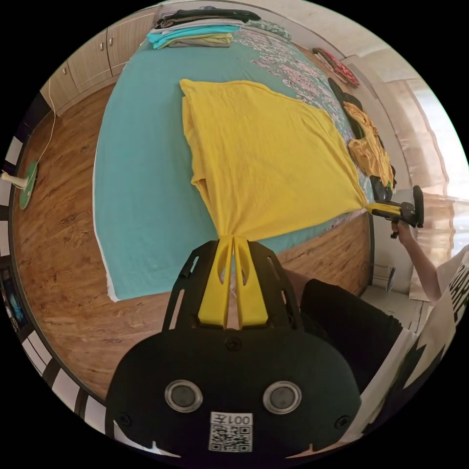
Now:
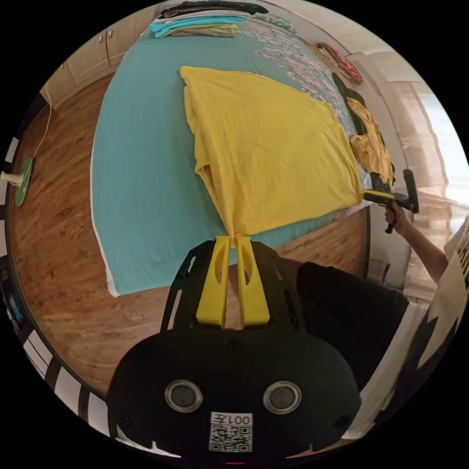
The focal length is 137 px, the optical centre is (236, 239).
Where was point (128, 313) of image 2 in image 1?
[130, 320]
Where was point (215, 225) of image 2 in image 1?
[212, 236]
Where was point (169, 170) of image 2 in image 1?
[167, 181]
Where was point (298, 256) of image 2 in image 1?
[301, 264]
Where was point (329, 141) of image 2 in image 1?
[327, 147]
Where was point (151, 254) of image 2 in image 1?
[150, 261]
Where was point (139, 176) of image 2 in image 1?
[139, 186]
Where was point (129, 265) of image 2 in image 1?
[129, 271]
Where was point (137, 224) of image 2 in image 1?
[136, 232]
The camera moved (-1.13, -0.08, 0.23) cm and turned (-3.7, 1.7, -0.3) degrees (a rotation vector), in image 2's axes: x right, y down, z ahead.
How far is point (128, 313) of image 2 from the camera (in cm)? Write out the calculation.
Match in image 1: (130, 320)
Lens distortion: too large to triangulate
Depth by eye ≈ 60.9 cm
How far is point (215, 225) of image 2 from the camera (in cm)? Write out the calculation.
Match in image 1: (212, 236)
Lens distortion: small
With the camera's turn undone = (212, 236) rotated by (3.7, -1.7, 0.3) degrees = (208, 227)
Shift in x = 208 - 215 = -7 px, too small to triangulate
Depth by eye ≈ 18.5 cm
